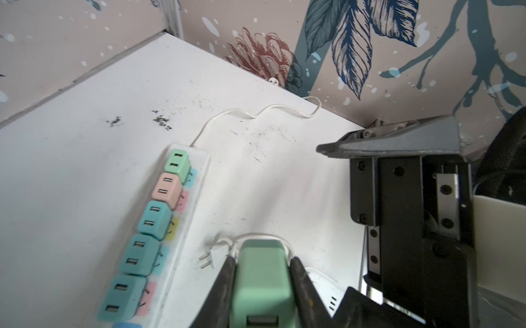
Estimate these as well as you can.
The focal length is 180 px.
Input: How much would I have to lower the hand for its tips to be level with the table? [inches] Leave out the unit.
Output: 9.4
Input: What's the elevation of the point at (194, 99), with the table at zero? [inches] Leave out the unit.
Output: 0.0
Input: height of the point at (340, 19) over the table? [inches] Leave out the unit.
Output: 7.3
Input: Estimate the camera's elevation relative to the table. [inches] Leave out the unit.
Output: 13.6
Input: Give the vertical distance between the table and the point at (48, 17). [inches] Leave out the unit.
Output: 3.9
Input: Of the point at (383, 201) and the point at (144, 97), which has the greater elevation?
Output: point at (383, 201)
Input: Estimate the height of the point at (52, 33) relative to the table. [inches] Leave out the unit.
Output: 2.9
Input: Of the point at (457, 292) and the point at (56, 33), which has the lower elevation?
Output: point at (56, 33)
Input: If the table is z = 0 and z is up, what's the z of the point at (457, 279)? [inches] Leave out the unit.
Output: 9.7
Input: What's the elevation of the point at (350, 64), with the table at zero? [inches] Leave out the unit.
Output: 4.2
